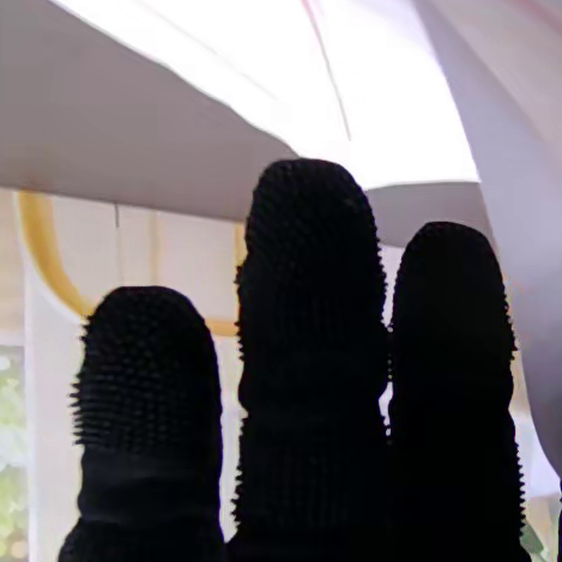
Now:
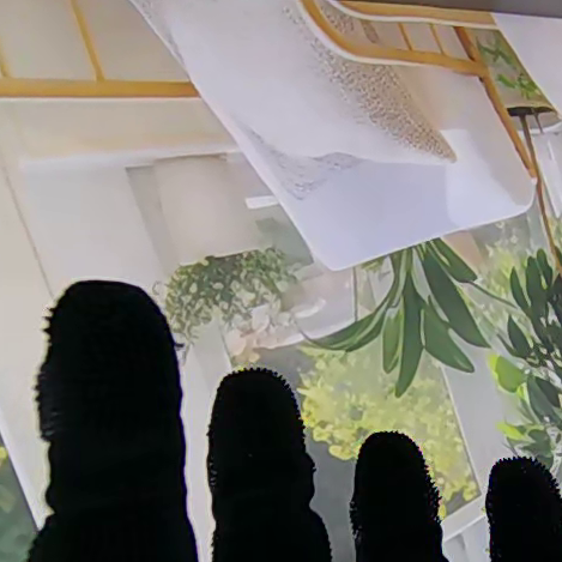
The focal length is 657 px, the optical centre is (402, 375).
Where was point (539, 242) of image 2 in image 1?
out of view
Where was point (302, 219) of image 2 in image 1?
hidden
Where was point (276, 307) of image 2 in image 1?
out of view
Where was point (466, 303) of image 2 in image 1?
out of view
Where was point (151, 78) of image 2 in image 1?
hidden
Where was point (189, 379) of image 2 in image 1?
out of view
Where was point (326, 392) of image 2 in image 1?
out of view
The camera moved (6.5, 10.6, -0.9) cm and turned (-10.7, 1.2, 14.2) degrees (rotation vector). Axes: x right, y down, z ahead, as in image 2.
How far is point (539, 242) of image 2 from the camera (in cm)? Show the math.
Match in image 1: out of view, so can't triangulate
Depth ≈ 70.1 cm
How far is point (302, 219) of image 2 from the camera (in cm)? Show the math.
Match in image 1: hidden, so can't triangulate
Depth ≈ 48.9 cm
